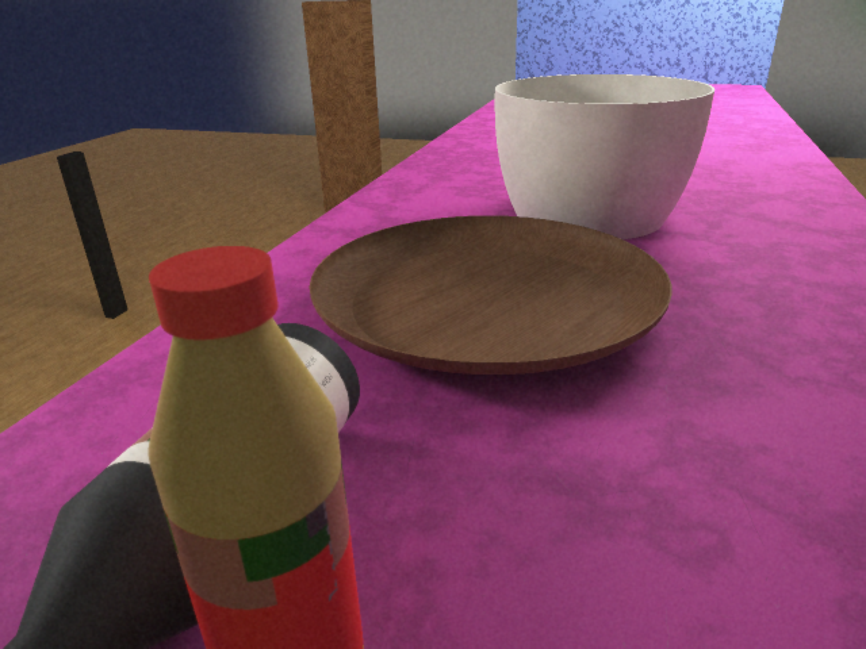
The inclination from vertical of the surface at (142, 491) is 76 degrees.
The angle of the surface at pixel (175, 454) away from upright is 22 degrees.
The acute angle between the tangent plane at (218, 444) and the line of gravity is 22 degrees.
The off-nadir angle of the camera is 62 degrees.
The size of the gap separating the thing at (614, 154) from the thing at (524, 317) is 0.024 m.
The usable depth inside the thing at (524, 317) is 0.024 m.
